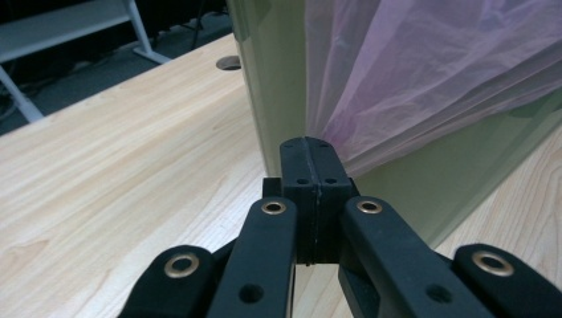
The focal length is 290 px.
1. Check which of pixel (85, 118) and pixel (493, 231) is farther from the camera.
pixel (85, 118)
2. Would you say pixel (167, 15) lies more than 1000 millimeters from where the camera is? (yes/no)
Yes
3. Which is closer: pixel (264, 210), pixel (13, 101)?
pixel (264, 210)
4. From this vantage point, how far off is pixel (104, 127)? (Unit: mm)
325
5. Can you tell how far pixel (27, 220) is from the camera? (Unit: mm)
237
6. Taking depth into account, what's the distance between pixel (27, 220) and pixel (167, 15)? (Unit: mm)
2182
